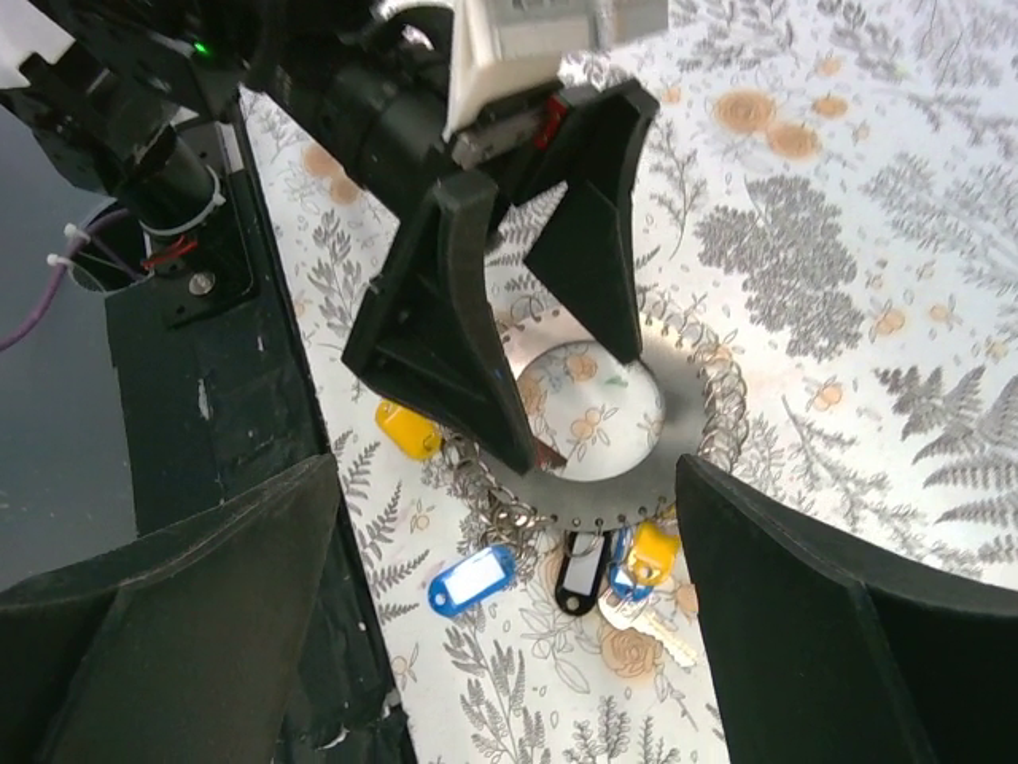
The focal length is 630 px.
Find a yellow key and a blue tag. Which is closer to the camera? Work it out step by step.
Yellow key: at (419, 438), depth ~ 36.0 cm
Blue tag: at (485, 572), depth ~ 32.4 cm
Compare the depths: 32.4 < 36.0
Closer: blue tag
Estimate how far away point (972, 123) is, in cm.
39.1
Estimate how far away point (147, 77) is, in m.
0.254
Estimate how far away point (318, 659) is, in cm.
32.5
